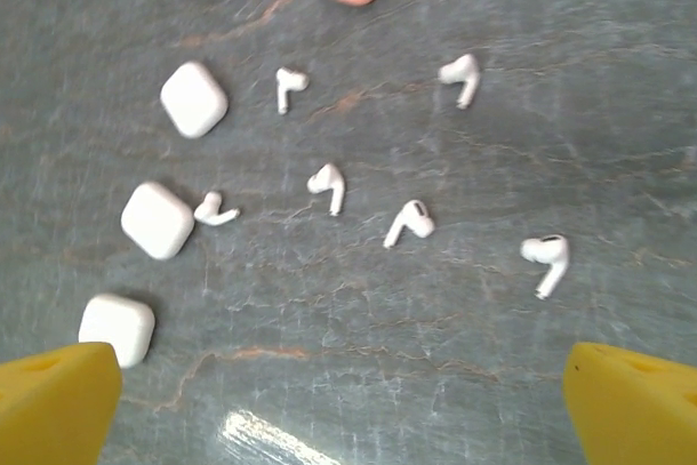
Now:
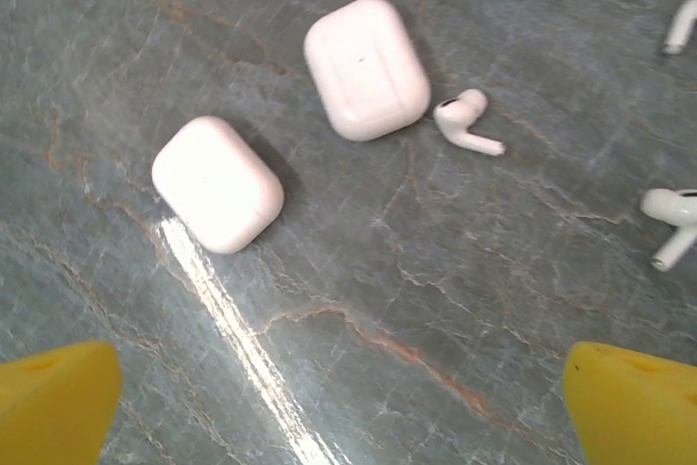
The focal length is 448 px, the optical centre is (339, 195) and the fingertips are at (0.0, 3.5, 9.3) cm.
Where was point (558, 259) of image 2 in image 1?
[295, 245]
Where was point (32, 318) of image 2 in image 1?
out of view
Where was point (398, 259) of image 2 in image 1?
[223, 303]
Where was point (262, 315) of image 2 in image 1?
[173, 388]
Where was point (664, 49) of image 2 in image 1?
[283, 112]
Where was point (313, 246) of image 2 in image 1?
[181, 327]
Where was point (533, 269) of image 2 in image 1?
[286, 259]
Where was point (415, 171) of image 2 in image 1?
[209, 252]
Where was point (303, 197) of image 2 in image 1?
[165, 305]
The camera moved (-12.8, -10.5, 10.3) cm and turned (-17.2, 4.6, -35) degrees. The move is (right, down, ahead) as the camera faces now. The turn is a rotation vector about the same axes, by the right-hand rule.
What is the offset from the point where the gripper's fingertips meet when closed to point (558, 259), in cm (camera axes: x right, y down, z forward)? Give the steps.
In image 1: (295, 245)
Lens distortion: small
Without the rotation = (295, 245) rotated by (17.2, -4.6, 35) degrees = (278, 71)
Parallax in x = 278 − 558 = -280 px
Pixels from centre = 278 − 339 = -61 px
Depth = (focal length × move right − pixels from centre × move ahead) / parallax = (448 × (-12.8) − (-61) × 10.3) / (-280) = (-5734.4 − (-628.3)) / (-280) = -5106.1 / (-280) = 18.2 cm
Right of the camera = (x − centre x) × depth / focal length = (558 − 339) × 18.2 / 448 = 8.9 cm
Down from the camera = (y − centre y) × depth / focal length = (259 − 195) × 18.2 / 448 = 2.6 cm
Offset = (right, down, depth) − fingertips = (8.9, 2.6, 18.2) − (0.0, 3.5, 9.3) = (8.9, -0.9, 8.9) cm
Between the fingers? no
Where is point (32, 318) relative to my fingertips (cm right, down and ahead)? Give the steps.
In image 1: out of view, so can't triangulate
Estimated depth ≈ 22.1 cm
Right of the camera ≈ -15.3 cm
Down from the camera ≈ 6.2 cm
Offset = (right, down, depth) − fingertips = (-15.3, 6.2, 22.1) − (0.0, 3.5, 9.3) = (-15.3, 2.7, 12.8) cm
Between the fingers? no
